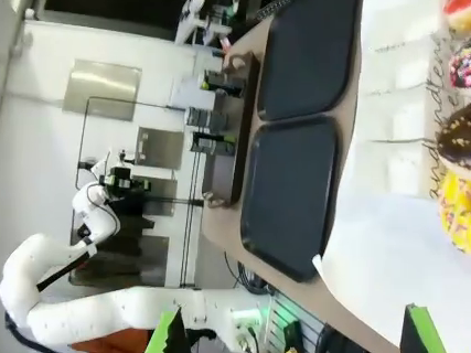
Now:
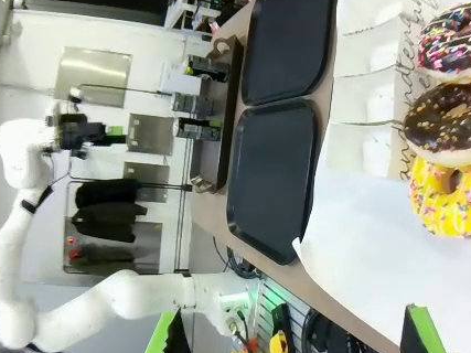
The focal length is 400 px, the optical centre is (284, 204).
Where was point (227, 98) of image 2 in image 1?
[243, 114]
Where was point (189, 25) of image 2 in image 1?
[200, 41]
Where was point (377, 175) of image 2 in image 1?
[404, 193]
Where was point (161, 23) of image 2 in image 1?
[172, 38]
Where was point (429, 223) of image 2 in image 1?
[460, 241]
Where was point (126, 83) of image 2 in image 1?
[135, 97]
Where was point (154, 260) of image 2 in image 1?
[161, 274]
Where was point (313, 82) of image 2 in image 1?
[334, 98]
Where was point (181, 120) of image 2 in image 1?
[195, 135]
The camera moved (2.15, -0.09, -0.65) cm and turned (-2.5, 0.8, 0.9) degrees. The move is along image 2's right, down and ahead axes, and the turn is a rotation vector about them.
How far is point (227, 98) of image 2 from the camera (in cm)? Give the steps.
In image 1: (243, 114)
Lens distortion: small
Without the rotation = (243, 114) rotated by (2.5, -0.8, -0.9) degrees = (235, 96)
Disparity in x = 235 - 227 = 8 px, too small to triangulate
Depth by eye ≈ 91.9 cm
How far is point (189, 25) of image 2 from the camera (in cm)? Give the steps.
In image 1: (200, 41)
Lens distortion: too large to triangulate
Depth by eye ≈ 325.5 cm
